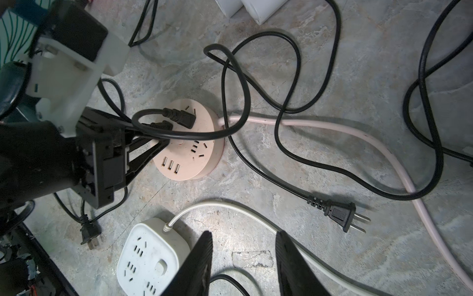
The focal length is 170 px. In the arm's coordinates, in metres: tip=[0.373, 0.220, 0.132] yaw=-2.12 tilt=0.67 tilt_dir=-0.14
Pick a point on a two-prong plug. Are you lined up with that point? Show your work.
Two-prong plug: at (340, 212)
Where the gripper would land, going straight down: (270, 203)
Offset right in the picture ≈ 0.076 m
Offset up in the picture ≈ -0.002 m
Picture right, in the arm's axes = (cos(yaw), sin(yaw)) = (cos(-2.12), sin(-2.12)) = (-0.522, -0.853)
Picture up, in the arm's axes = (-sin(yaw), cos(yaw)) = (0.853, -0.522)
Move = offset right * picture right + offset up * picture up = 0.076 * (-0.522, -0.853) + (-0.002) * (0.853, -0.522) = (-0.041, -0.064) m
Target = tip + move = (0.373, 0.220) + (-0.041, -0.064) = (0.332, 0.156) m
Length of the move = sqrt((-0.041)^2 + (-0.064)^2) = 0.076 m
Lined up (within 0.02 m)? 0.076 >= 0.02, so no
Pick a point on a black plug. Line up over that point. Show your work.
Black plug: at (179, 116)
Where the gripper would land, going straight down: (270, 203)
Offset right in the picture ≈ -0.108 m
Offset up in the picture ≈ 0.102 m
Picture right, in the arm's axes = (cos(yaw), sin(yaw)) = (cos(-2.12), sin(-2.12)) = (-0.522, -0.853)
Picture up, in the arm's axes = (-sin(yaw), cos(yaw)) = (0.853, -0.522)
Move = offset right * picture right + offset up * picture up = -0.108 * (-0.522, -0.853) + 0.102 * (0.853, -0.522) = (0.143, 0.039) m
Target = tip + move = (0.373, 0.220) + (0.143, 0.039) = (0.516, 0.259) m
Length of the move = sqrt(0.143^2 + 0.039^2) = 0.148 m
Already lined up (within 0.02 m)? 0.148 >= 0.02, so no
